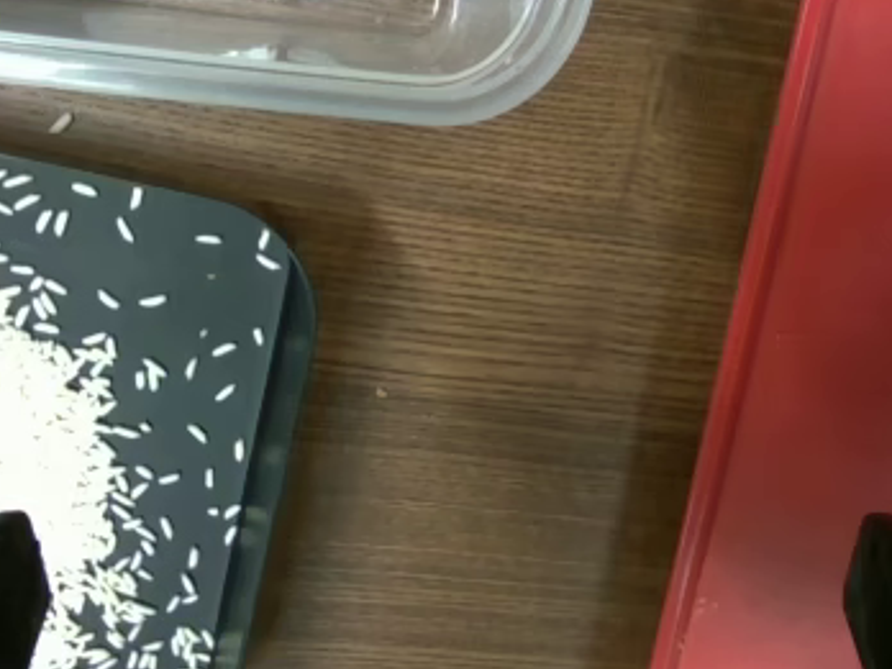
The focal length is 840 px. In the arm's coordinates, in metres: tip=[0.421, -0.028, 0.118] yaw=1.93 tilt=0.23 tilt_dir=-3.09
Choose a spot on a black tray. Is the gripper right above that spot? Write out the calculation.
Black tray: pixel (231, 285)
Spot straight below the gripper: (414, 277)
Error right in the picture: about -0.047 m
Error up in the picture: about 0.000 m
Picture right, in the arm's axes = (cos(yaw), sin(yaw)) = (cos(1.93), sin(1.93)) = (-0.352, 0.936)
Picture up, in the arm's axes = (-sin(yaw), cos(yaw)) = (-0.936, -0.352)
Move = error right * picture right + error up * picture up = -0.047 * (-0.352, 0.936) + 0.000 * (-0.936, -0.352) = (0.017, -0.044) m
Goal = tip + move = (0.421, -0.028) + (0.017, -0.044) = (0.438, -0.072) m
Distance to move = sqrt(0.017^2 + (-0.044)^2) = 0.047 m
Lined up (within 0.02 m)? 0.047 >= 0.02, so no
